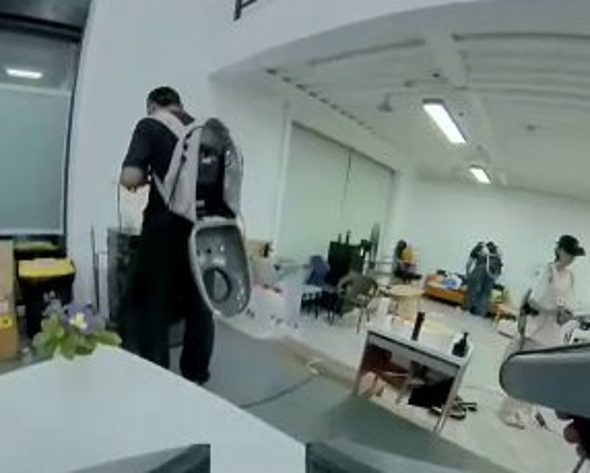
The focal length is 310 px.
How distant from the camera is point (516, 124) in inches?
129.03

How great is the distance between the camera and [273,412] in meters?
1.514

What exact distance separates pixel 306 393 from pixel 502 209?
16.857 ft

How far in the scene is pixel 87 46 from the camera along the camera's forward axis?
2.044 meters

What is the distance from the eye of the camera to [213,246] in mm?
1323

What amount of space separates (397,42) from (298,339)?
8.929 feet

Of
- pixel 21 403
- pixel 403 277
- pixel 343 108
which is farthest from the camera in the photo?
pixel 403 277

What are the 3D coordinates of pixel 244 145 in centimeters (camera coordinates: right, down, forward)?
(-52.0, -97.4, 329.0)

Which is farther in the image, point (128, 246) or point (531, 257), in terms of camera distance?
point (531, 257)

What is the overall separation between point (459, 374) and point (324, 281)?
2.857 m

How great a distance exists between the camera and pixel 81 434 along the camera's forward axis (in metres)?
0.298

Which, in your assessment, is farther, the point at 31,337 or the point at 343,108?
the point at 343,108

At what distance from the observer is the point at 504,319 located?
16.403 ft

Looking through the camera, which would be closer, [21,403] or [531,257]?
[21,403]

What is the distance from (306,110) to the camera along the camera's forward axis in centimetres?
389.4

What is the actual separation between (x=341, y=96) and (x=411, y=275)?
136.36 inches

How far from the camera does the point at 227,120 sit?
10.140ft

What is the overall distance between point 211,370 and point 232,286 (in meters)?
0.836

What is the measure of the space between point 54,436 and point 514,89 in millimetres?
3589

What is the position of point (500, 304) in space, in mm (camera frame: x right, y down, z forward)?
(3710, 1087, 5067)

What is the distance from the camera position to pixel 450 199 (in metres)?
5.732

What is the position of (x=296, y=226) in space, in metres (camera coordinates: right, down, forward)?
(0.015, -0.139, 4.148)

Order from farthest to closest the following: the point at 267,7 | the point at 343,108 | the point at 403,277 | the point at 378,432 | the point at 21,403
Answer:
the point at 403,277
the point at 343,108
the point at 267,7
the point at 378,432
the point at 21,403
